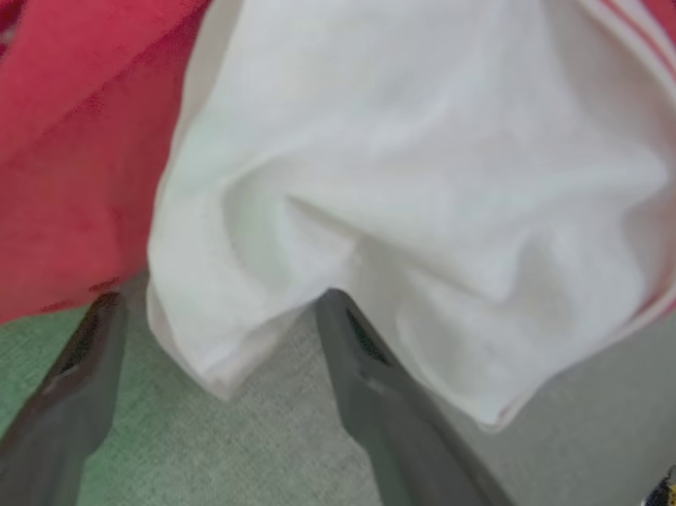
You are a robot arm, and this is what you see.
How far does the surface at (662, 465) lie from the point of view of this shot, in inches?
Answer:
The camera is 8.8 inches from the surface at (662, 465).
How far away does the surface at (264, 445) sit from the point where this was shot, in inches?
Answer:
It's 5.4 inches away.
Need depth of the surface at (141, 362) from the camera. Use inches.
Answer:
About 4.6 inches from the camera.
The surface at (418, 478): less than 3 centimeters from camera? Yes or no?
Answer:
No.
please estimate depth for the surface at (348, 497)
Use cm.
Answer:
Maybe 15.4 centimeters.
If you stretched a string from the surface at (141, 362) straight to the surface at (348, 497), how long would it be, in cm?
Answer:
I get 8.0 centimeters.
